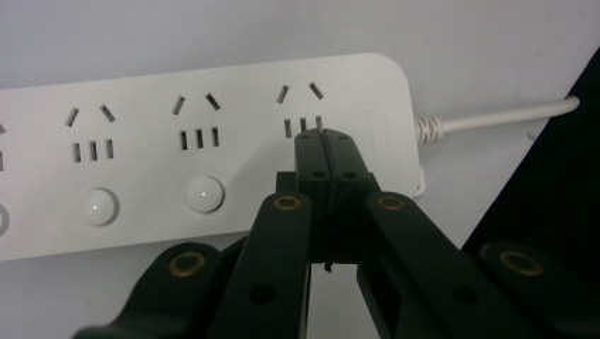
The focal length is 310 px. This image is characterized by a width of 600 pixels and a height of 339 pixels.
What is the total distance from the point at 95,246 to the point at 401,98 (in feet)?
0.452

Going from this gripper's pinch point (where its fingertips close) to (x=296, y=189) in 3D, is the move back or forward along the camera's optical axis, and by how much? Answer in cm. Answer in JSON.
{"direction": "back", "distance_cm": 2.6}

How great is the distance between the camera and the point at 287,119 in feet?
0.415

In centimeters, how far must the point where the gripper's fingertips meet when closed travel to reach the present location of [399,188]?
3.6

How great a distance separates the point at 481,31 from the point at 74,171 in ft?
0.679

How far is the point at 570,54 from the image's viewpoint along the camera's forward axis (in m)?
0.166

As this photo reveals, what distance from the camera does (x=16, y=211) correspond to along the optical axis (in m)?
0.120

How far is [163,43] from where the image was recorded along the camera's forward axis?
0.514 ft

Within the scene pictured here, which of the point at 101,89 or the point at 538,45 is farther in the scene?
the point at 538,45

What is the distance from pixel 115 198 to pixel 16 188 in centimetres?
3.8

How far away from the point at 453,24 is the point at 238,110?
0.126 metres

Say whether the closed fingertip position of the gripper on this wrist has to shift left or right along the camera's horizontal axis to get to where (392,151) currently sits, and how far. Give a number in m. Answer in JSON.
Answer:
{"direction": "right", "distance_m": 0.029}

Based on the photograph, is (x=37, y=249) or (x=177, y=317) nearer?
(x=177, y=317)

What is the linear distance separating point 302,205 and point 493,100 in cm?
14.3

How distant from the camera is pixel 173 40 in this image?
15.7 centimetres

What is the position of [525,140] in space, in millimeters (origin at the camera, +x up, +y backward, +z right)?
(16, -163, 121)

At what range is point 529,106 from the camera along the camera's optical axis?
149mm

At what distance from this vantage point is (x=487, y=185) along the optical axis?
0.528 ft

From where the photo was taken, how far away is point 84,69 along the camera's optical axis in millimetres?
154

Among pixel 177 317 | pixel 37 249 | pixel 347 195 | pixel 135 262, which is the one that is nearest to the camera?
pixel 177 317

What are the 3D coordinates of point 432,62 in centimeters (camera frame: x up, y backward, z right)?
(5.7, -16.2, 7.0)

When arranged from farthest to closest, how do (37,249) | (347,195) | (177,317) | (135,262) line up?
(135,262), (37,249), (347,195), (177,317)

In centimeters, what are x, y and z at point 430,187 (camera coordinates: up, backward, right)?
(-0.9, -15.9, 6.8)

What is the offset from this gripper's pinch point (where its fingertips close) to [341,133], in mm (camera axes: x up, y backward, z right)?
(16, -8, 6)

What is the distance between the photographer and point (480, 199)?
0.526ft

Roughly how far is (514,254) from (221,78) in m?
0.113

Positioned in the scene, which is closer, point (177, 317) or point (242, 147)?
point (177, 317)
